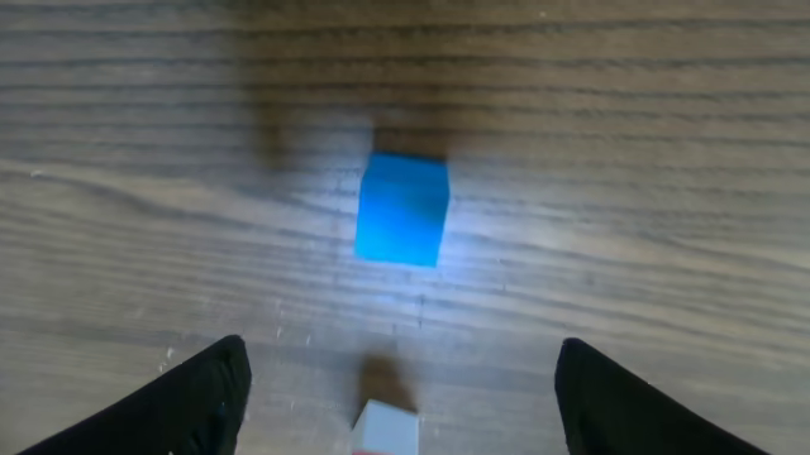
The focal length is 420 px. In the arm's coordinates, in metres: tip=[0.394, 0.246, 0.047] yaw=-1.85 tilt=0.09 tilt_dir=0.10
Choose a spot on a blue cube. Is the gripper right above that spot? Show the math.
Blue cube: pixel (404, 207)
Spot straight below the gripper: (412, 244)
Gap right in the image: about -0.003 m
Gap up in the image: about 0.025 m
Image right, in the arm's axes = (cos(yaw), sin(yaw)) = (cos(-1.85), sin(-1.85)) = (-0.276, -0.961)
Image up, in the arm's axes = (-sin(yaw), cos(yaw)) = (0.961, -0.276)
Move = gap right * image right + gap up * image up = -0.003 * (-0.276, -0.961) + 0.025 * (0.961, -0.276) = (0.025, -0.004) m
New position = tip + move = (0.394, 0.246) + (0.025, -0.004) = (0.419, 0.242) m
Distance to move = sqrt(0.025^2 + (-0.004)^2) = 0.025 m
Lined up (within 0.02 m)? 0.025 >= 0.02, so no
